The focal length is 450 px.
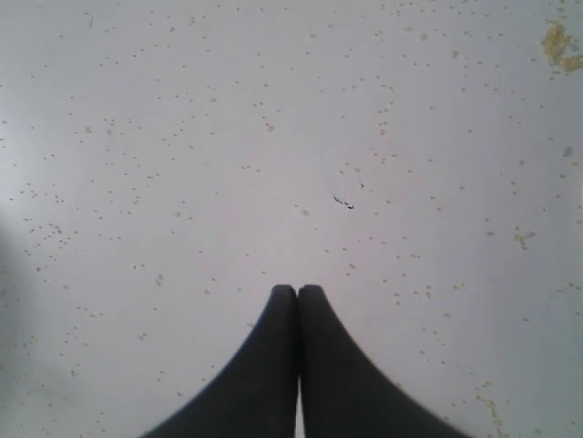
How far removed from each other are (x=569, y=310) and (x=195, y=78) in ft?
0.94

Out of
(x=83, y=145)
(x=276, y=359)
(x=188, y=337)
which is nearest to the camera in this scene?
(x=276, y=359)

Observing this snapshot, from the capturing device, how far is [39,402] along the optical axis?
0.36m

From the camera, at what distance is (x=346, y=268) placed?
0.954 feet

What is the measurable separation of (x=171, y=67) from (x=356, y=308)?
0.742ft

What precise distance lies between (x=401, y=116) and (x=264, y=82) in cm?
10.0

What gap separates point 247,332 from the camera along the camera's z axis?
309mm

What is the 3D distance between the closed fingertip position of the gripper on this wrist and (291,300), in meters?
0.02

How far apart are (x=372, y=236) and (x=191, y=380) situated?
0.534 feet

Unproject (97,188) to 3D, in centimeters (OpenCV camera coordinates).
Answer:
(-15.2, -0.8, 35.8)

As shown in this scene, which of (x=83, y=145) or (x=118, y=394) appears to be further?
(x=83, y=145)

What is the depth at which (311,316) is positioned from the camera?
97 mm

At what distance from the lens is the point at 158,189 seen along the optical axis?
341 mm

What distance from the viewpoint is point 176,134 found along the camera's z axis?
0.34 metres

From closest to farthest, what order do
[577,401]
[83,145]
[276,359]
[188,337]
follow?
[276,359], [577,401], [188,337], [83,145]

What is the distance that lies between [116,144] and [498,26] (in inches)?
11.18

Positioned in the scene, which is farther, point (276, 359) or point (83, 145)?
point (83, 145)

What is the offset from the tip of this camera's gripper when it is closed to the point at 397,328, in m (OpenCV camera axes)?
(0.065, 0.048, 0.158)

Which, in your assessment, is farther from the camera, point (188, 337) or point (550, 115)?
point (188, 337)

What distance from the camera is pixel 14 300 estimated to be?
0.37 m

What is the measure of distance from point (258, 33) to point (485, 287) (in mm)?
229

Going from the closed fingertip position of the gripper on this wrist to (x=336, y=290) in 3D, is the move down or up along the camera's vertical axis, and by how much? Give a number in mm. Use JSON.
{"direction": "down", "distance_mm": 28}

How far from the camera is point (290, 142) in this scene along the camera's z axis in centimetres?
31.1

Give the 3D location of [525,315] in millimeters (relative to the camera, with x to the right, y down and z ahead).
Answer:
(133, 66, 257)

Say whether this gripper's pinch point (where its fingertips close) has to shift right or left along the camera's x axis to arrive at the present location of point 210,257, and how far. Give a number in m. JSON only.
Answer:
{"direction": "left", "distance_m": 0.058}

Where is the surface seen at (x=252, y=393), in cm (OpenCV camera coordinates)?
(-0.6, 3.0, 7.0)

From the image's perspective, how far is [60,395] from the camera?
0.35 m
